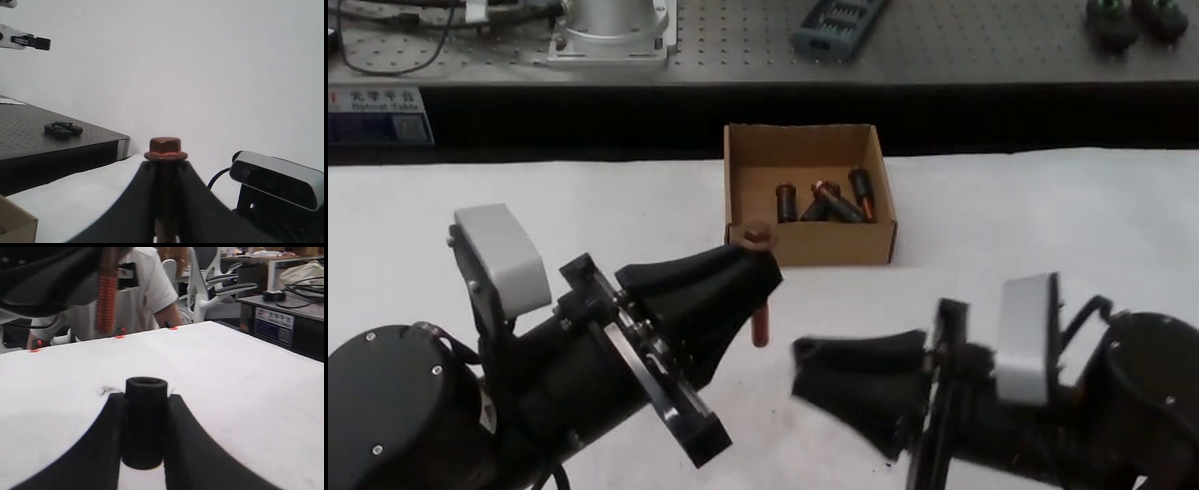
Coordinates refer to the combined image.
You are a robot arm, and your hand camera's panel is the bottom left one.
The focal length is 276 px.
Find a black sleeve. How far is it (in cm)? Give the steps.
Pixel: (144, 422)
Opposite edges: (141, 469), (148, 377)
Size in the image = √((148 − 141)² + (469 − 377)²) = 92 px
True size ≈ 3.4 cm
Depth = focal length × true size / size in the image = 276 × 3.4 / 92 = 10.2 cm
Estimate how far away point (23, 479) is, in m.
0.260
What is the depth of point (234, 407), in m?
0.360
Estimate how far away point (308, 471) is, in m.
0.252
